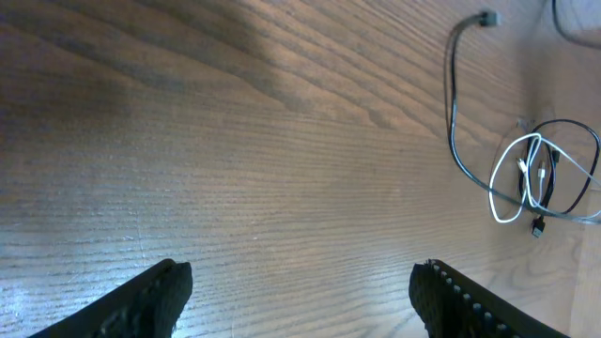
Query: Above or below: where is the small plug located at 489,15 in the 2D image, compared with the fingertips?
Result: above
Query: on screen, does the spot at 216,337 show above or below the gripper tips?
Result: below
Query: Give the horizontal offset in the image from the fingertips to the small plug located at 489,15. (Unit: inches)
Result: 8.6 inches right
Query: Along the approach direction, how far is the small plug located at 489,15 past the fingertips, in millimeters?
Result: 328 millimeters
